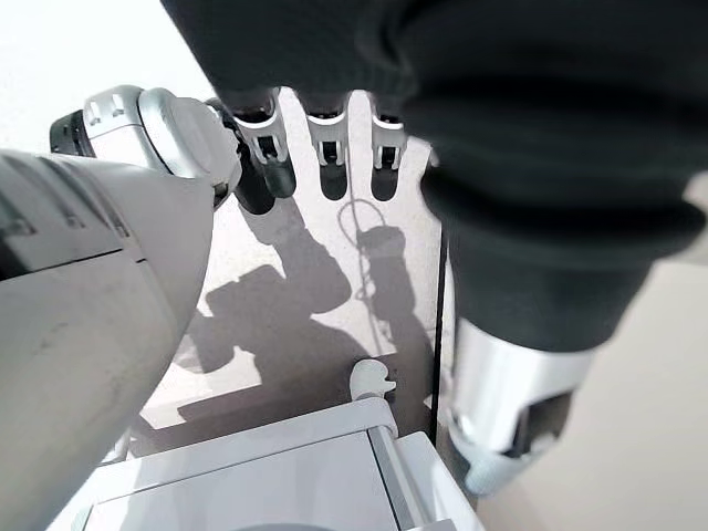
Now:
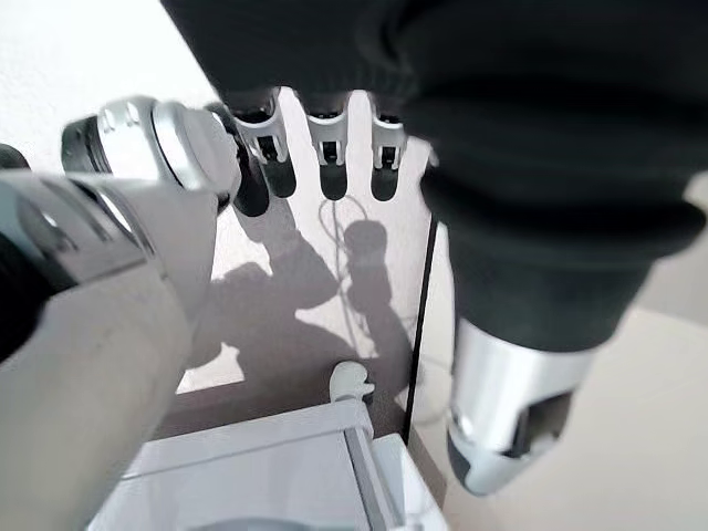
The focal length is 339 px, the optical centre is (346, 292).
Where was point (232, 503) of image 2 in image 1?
[258, 509]
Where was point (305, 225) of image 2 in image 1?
[316, 227]
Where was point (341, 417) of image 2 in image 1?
[363, 416]
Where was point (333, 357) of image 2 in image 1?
[352, 356]
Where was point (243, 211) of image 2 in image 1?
[250, 210]
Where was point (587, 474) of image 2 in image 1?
[633, 465]
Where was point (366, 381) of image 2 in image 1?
[387, 378]
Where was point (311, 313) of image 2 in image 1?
[328, 314]
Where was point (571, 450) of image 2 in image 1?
[613, 441]
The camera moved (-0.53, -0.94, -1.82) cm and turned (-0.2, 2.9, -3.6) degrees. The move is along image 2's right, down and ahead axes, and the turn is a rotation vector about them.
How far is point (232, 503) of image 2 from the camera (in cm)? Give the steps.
Match in image 1: (258, 509)
Lens distortion: small
Without the rotation = (258, 509) rotated by (0.2, -2.9, 3.6) degrees = (226, 504)
Disparity in x = 226 - 232 = -6 px, too small to triangulate
Depth ≈ 54.9 cm
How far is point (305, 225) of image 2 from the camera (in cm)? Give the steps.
Match in image 1: (316, 227)
Lens distortion: small
Without the rotation = (316, 227) rotated by (0.2, -2.9, 3.6) degrees = (303, 223)
Disparity in x = 303 - 305 = -2 px, too small to triangulate
Depth ≈ 71.6 cm
